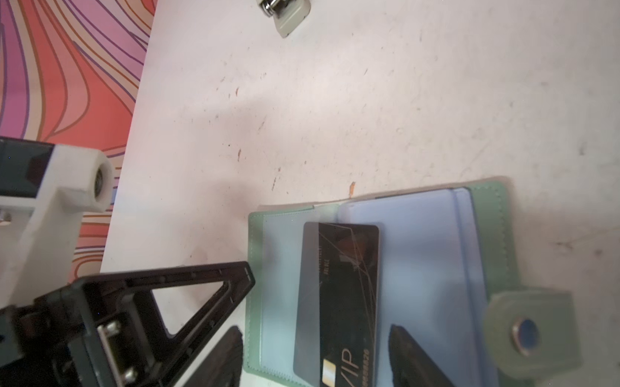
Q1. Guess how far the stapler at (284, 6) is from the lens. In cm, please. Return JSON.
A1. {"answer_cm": 20.4}

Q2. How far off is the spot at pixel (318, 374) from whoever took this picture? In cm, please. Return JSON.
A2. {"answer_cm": 13.6}

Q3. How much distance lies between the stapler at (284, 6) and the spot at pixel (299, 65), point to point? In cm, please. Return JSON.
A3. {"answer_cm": 4.9}

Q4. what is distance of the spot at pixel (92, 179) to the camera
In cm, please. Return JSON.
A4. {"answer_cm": 14.5}

